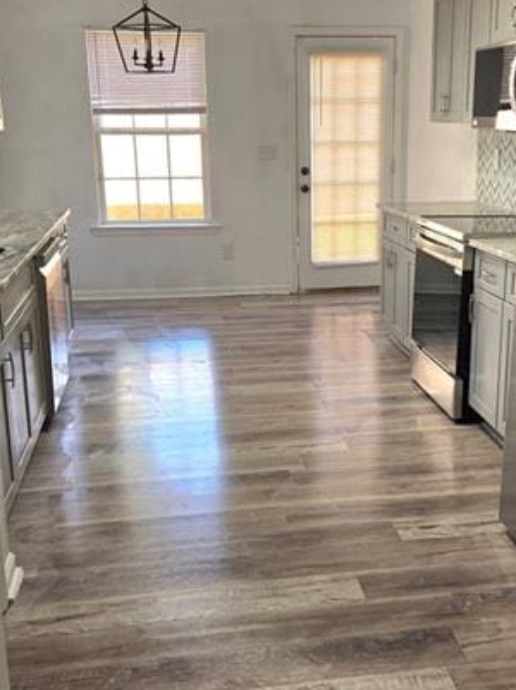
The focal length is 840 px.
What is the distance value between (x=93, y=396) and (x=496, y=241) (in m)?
2.32

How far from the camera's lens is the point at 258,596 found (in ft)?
8.75

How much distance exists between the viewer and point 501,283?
3659mm

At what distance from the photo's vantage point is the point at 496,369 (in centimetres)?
373

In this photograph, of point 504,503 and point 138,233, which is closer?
point 504,503

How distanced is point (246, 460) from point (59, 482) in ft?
2.66

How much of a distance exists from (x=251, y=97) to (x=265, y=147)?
40cm

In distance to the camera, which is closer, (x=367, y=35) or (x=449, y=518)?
(x=449, y=518)

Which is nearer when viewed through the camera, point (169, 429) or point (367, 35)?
point (169, 429)

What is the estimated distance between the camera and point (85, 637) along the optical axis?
8.12ft

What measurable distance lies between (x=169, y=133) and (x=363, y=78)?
165 cm

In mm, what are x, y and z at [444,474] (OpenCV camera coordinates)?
(802, 554, 3539)

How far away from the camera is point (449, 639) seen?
2409 mm

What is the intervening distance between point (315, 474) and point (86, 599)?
4.03ft

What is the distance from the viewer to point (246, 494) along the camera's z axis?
3391mm

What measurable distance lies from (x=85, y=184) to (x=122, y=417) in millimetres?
3035

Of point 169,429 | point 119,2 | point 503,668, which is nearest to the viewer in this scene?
point 503,668

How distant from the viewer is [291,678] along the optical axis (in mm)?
2266

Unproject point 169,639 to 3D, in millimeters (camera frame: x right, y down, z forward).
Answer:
(-258, 863, 2450)

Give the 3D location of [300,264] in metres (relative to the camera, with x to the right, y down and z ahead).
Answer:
(0.37, -0.69, 7.14)

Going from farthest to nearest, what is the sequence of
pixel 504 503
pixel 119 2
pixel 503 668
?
pixel 119 2 → pixel 504 503 → pixel 503 668

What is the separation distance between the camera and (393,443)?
390cm

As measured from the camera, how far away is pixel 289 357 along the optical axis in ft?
17.5
